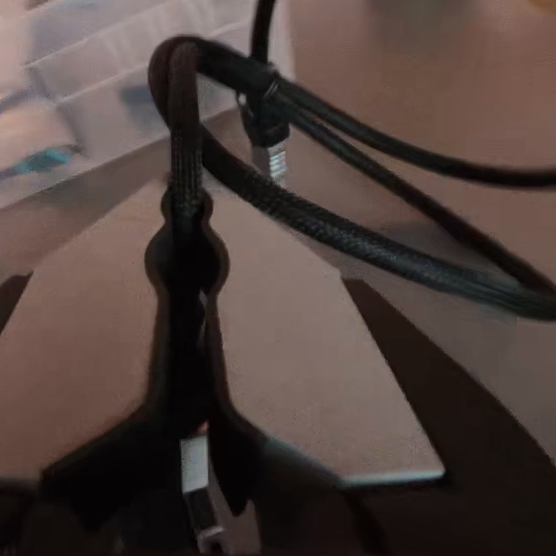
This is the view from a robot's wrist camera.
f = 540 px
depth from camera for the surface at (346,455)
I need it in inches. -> 3 in.
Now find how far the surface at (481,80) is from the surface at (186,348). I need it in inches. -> 9 in.
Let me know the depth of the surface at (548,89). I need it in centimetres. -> 27 cm.
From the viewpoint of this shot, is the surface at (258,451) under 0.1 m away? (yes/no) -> Yes.
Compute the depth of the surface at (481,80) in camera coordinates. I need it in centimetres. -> 29 cm.
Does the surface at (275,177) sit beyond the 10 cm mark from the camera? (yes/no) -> Yes.
